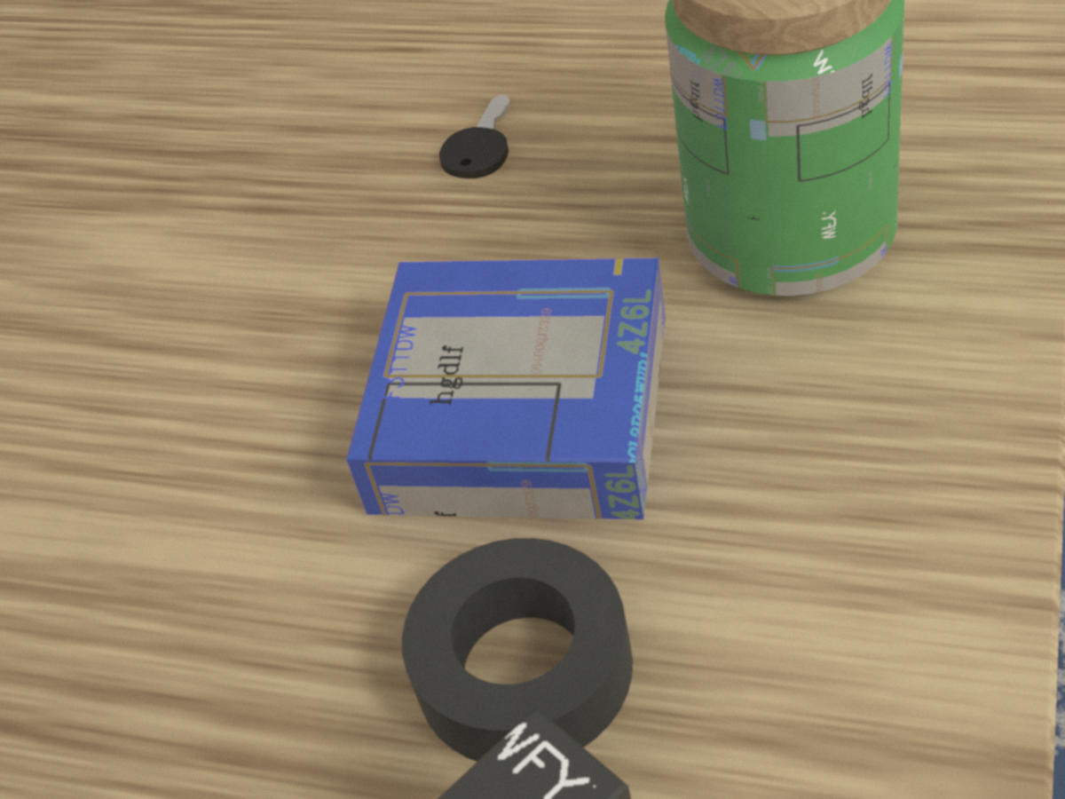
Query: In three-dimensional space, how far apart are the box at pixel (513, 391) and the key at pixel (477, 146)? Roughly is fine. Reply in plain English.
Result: The direct distance between the box at pixel (513, 391) and the key at pixel (477, 146) works out to 0.14m.
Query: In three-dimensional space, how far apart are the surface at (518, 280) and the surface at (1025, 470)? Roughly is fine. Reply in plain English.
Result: The direct distance between the surface at (518, 280) and the surface at (1025, 470) works out to 0.16m.
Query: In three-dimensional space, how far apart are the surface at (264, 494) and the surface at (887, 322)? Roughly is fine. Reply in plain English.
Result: The direct distance between the surface at (264, 494) and the surface at (887, 322) works out to 0.19m.
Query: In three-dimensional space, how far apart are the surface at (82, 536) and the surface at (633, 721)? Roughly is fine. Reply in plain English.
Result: The direct distance between the surface at (82, 536) and the surface at (633, 721) works out to 0.18m.
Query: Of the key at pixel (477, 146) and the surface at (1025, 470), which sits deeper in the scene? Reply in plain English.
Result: Of the key at pixel (477, 146) and the surface at (1025, 470), the camera is farther from the key at pixel (477, 146).
